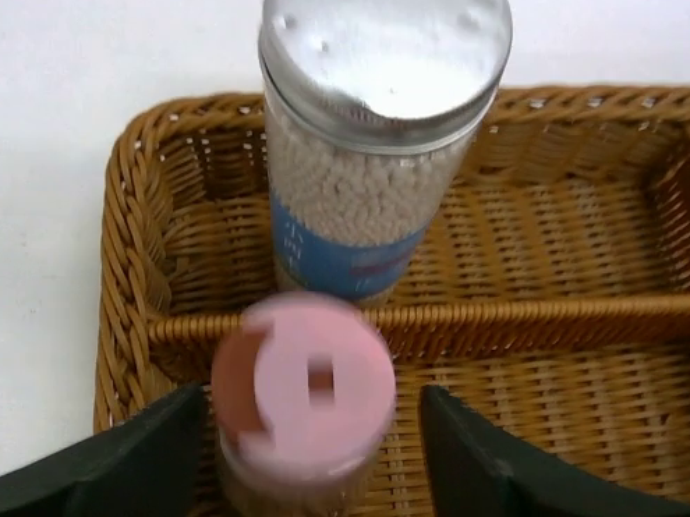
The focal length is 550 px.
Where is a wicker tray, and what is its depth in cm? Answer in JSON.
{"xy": [577, 312], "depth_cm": 21.4}
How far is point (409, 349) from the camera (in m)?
0.233
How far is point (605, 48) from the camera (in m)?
0.336
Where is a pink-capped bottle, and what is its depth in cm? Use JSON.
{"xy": [301, 382], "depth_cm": 13.8}
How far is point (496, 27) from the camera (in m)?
0.124
